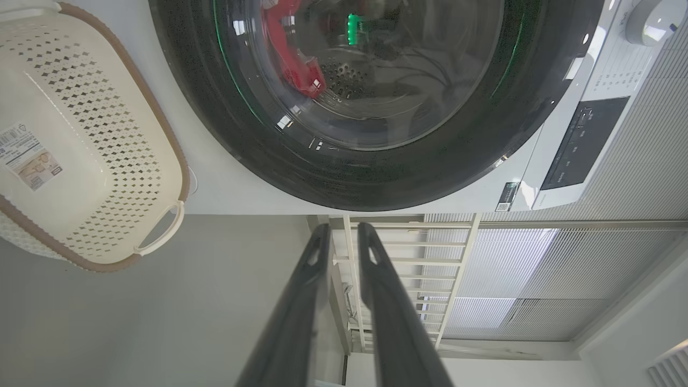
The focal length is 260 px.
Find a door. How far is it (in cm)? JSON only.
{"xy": [258, 145], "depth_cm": 38.3}
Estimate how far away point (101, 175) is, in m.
0.437
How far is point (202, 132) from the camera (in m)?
0.425
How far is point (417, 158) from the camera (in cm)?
38.6
